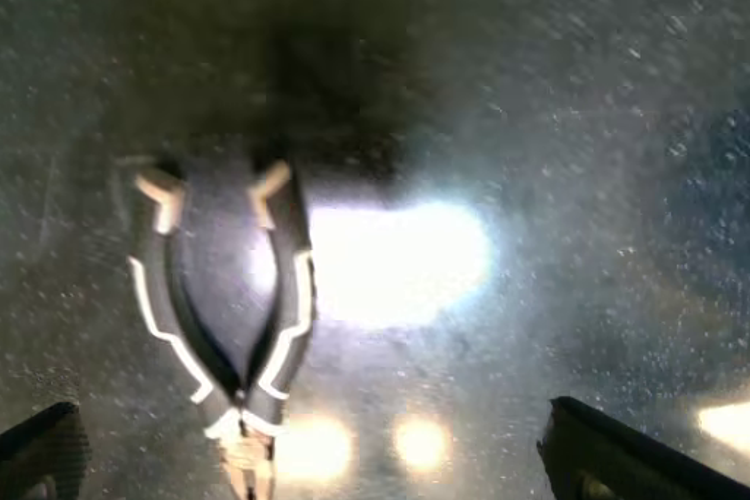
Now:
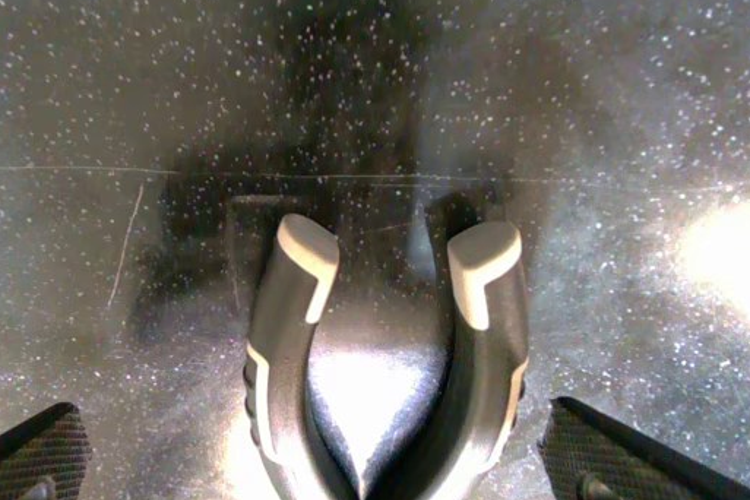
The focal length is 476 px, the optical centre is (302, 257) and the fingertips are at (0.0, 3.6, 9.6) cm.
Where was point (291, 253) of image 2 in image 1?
[145, 190]
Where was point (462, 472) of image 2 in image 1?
[284, 338]
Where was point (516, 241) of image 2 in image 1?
[285, 170]
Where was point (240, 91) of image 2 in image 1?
[107, 92]
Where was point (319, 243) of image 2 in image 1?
[163, 182]
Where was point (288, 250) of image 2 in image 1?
[144, 188]
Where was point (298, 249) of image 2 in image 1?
[150, 187]
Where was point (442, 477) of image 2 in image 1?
[273, 345]
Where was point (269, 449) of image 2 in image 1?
[154, 328]
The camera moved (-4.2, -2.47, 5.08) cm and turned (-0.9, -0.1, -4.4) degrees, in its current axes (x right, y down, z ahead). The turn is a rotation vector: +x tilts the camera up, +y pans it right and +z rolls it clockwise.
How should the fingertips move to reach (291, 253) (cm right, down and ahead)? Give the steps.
Match in image 1: (145, 190)
Lens distortion: small
Corrected for the turn = (145, 190) rotated by (0.9, 0.1, 4.4) degrees = (151, 171)
Shift in x = 151 - 291 = -140 px
Pixels from centre = 151 - 302 = -151 px
Depth = (focal length × move right - pixels from centre × move ahead) / shift = (476 × (-4.2) - (-151) × 5.08) / (-140) = (-1999.2 - (-767.08)) / (-140) = -1232.12 / (-140) = 8.8 cm
Right of the camera = (x - centre x) × depth / focal length = (291 - 302) × 8.8 / 476 = -0.2 cm
Down from the camera = (y - centre y) × depth / focal length = (253 - 257) × 8.8 / 476 = -0.1 cm
From the fingertips = (right, down, depth) - fingertips = (-0.2, -0.1, 8.8) - (0.0, 3.6, 9.6) = (-0.2, -3.7, -0.8) cm
Is that point where the fingertips would close? no
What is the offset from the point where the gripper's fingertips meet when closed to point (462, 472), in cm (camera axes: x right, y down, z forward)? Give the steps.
Match in image 1: (284, 338)
Lens distortion: small
Corrected for the turn = (284, 338) rotated by (0.9, 0.1, 4.4) degrees = (279, 329)
Shift in x = 279 - 462 = -183 px
Pixels from centre = 279 - 302 = -23 px
Depth = (focal length × move right - pixels from centre × move ahead) / shift = (476 × (-4.2) - (-23) × 5.08) / (-183) = (-1999.2 - (-116.84)) / (-183) = -1882.36 / (-183) = 10.3 cm
Right of the camera = (x - centre x) × depth / focal length = (462 - 302) × 10.3 / 476 = 3.5 cm
Down from the camera = (y - centre y) × depth / focal length = (472 - 257) × 10.3 / 476 = 4.7 cm
From the fingertips = (right, down, depth) - fingertips = (3.5, 4.7, 10.3) - (0.0, 3.6, 9.6) = (3.5, 1.1, 0.7) cm
Is that point where the fingertips would close? maybe
